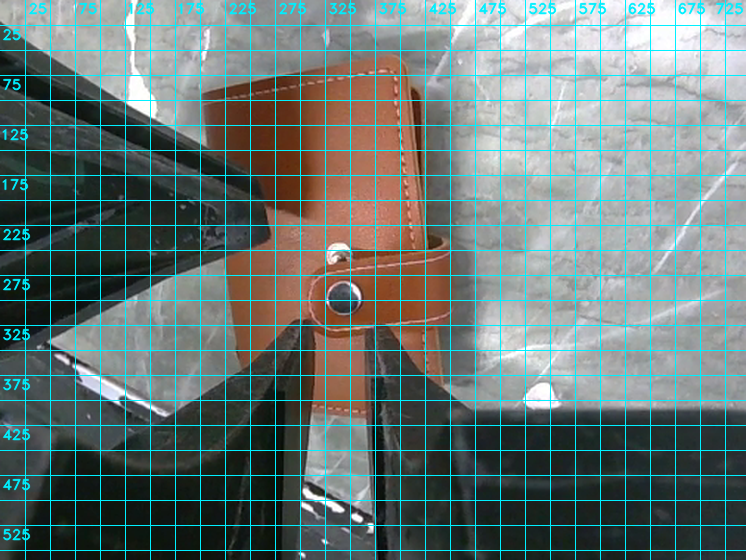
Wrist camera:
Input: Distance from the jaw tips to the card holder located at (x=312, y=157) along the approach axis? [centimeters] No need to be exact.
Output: I'd say 4 centimeters.
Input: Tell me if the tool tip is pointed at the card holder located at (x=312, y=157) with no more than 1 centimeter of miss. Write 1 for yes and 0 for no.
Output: 0
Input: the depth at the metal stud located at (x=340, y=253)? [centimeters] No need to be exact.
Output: About 16 centimeters from the camera.
